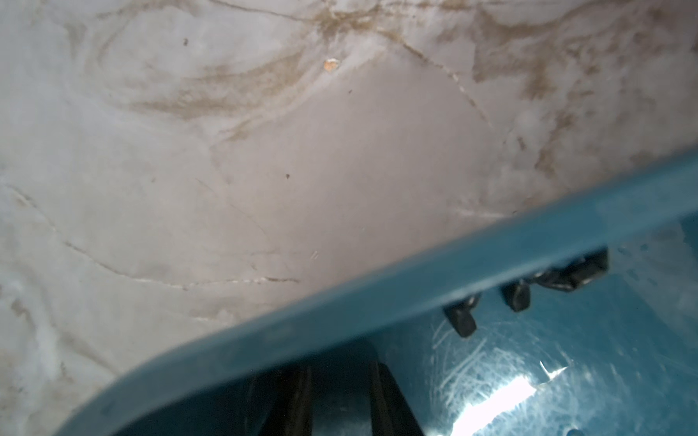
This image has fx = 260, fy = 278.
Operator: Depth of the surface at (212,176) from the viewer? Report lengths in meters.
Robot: About 0.099 metres from the camera.
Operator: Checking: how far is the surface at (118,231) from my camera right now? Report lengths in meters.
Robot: It's about 0.101 metres away.
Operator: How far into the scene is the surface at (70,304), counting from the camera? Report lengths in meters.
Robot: Close to 0.101 metres.
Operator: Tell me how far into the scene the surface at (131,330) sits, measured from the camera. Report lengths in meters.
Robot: 0.099 metres, roughly.
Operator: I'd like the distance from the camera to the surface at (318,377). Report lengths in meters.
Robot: 0.094 metres.
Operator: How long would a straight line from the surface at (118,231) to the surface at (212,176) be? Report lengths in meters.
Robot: That's roughly 0.044 metres.
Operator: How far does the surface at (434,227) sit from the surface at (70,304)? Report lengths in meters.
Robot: 0.146 metres or so.
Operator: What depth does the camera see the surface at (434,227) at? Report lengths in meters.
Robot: 0.092 metres or so.
